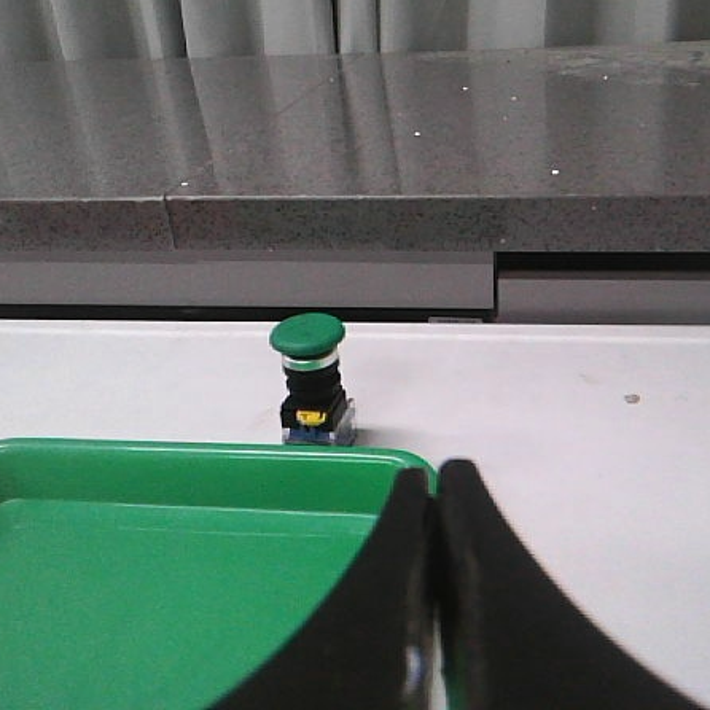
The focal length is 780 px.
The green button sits 0.394 m from the camera.
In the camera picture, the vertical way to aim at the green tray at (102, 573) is down.
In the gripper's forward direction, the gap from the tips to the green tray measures 0.193 m.
